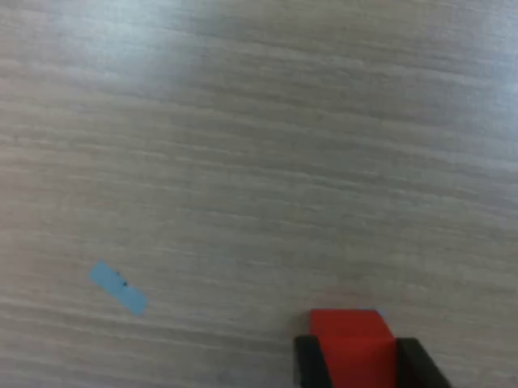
Q: distance between the small blue tape scrap @ (117, 288) and the red cube @ (352, 343)? (in centimeters) A rough figure will do. Leave out the unit. 9
Between the red cube @ (352, 343) and the small blue tape scrap @ (117, 288), what's closest to the camera? red cube
